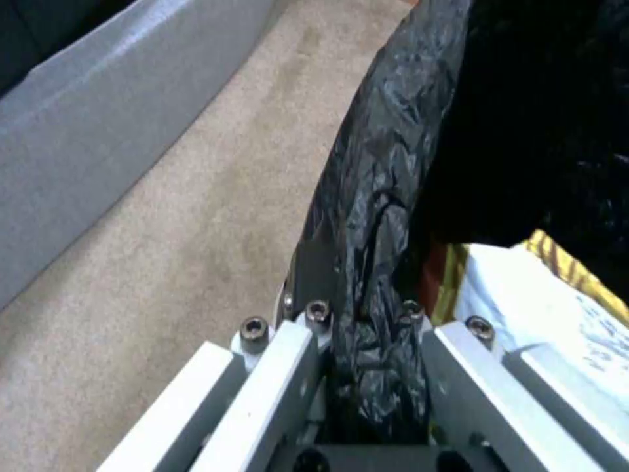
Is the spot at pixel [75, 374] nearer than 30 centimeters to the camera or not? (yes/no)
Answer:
no
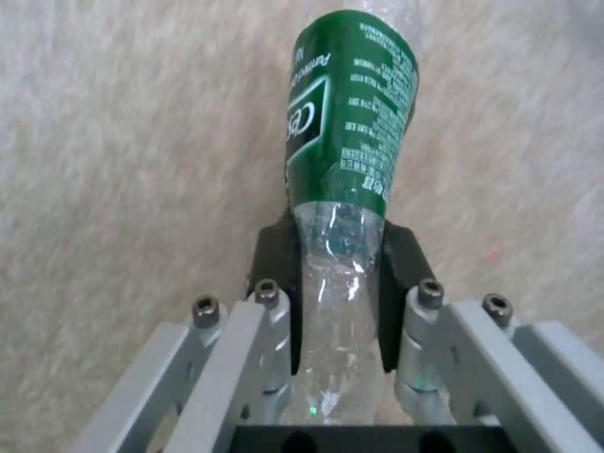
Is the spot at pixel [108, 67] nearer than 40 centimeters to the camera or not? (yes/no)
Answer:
yes
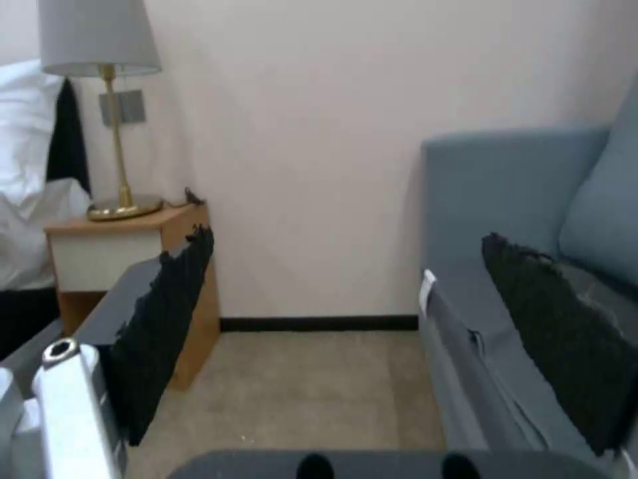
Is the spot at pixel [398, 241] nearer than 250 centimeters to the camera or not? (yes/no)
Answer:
yes
